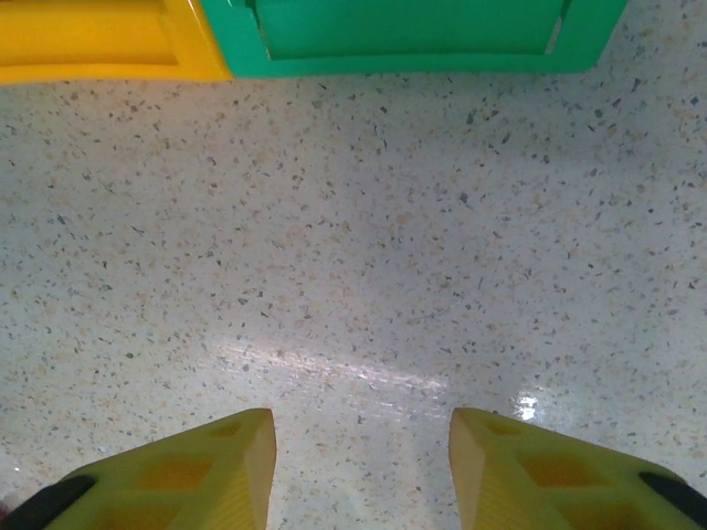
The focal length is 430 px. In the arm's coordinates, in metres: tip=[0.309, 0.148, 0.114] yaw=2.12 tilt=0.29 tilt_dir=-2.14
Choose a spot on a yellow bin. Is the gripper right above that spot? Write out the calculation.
Yellow bin: at (52, 39)
Going straight down, the gripper lands at: (390, 300)
Gap right in the image ~ -0.112 m
Gap up in the image ~ 0.102 m
Image right, in the arm's axes = (cos(yaw), sin(yaw)) = (cos(2.12), sin(2.12)) = (-0.522, 0.853)
Image up, in the arm's axes = (-sin(yaw), cos(yaw)) = (-0.853, -0.522)
Move = gap right * image right + gap up * image up = -0.112 * (-0.522, 0.853) + 0.102 * (-0.853, -0.522) = (-0.029, -0.149) m
Goal = tip + move = (0.309, 0.148) + (-0.029, -0.149) = (0.280, -0.001) m
Distance to move = sqrt((-0.029)**2 + (-0.149)**2) = 0.152 m
Lined up (within 0.02 m)? 0.152 >= 0.02, so no
